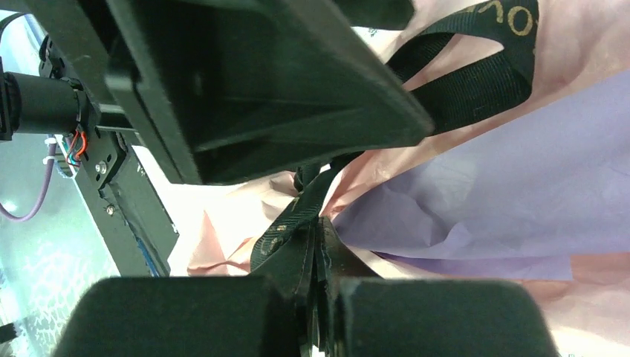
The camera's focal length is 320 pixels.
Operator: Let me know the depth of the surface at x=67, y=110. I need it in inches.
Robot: Close to 14.0 inches.
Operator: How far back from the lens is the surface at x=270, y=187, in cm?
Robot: Roughly 19.2 centimetres from the viewpoint.
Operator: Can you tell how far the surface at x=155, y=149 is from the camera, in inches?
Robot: The surface at x=155, y=149 sits about 3.1 inches away.
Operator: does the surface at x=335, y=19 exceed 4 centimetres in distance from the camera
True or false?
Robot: True.
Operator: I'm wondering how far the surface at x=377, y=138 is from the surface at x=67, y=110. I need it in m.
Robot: The distance is about 0.394 metres.
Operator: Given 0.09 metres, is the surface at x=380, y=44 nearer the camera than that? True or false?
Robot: False.
